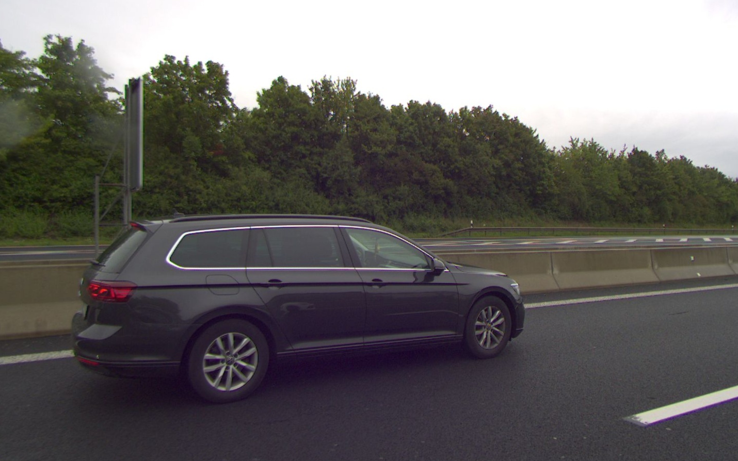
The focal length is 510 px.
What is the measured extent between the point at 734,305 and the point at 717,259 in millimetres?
6304

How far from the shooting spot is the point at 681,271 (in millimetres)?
12860

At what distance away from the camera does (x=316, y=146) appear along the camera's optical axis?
40.4 metres

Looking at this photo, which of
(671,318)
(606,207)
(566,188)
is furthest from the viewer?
(606,207)

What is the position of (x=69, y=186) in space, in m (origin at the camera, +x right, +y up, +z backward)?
(-17.61, 2.47, -29.69)

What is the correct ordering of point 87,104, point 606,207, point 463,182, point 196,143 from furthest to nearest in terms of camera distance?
point 606,207 → point 463,182 → point 196,143 → point 87,104

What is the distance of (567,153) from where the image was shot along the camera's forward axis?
68677mm

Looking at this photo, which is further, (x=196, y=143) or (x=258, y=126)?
(x=258, y=126)

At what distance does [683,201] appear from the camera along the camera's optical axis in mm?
80157

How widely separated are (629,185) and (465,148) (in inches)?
1213

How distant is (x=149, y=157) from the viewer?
32978mm

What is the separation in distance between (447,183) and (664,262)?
34.4m

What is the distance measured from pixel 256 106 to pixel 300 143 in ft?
16.6

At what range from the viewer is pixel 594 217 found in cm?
6280

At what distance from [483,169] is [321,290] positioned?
153 ft

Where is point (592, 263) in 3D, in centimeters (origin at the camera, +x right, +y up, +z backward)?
(499, -69, -1140)

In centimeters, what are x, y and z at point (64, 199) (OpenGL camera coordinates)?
(-1784, 174, -2960)

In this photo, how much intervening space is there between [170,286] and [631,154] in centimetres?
8058

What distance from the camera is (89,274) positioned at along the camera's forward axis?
3.63m

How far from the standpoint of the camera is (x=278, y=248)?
445 centimetres

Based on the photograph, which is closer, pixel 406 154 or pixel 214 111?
pixel 214 111

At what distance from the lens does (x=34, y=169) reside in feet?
94.1
